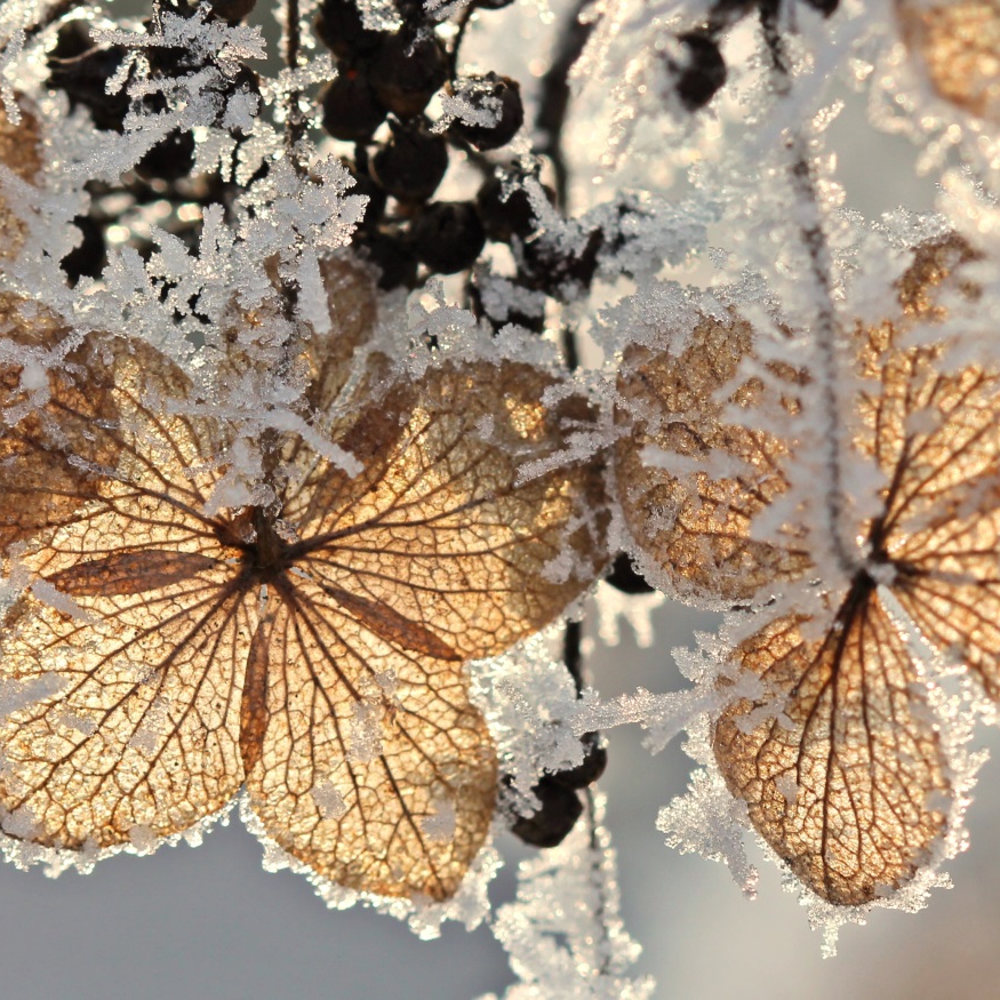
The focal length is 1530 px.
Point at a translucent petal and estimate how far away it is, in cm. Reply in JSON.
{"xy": [839, 753], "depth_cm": 7.7}
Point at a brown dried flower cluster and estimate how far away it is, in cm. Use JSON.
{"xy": [942, 556], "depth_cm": 7.4}
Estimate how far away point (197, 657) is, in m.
0.080
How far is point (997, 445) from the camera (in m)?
0.073
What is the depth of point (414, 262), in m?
0.086
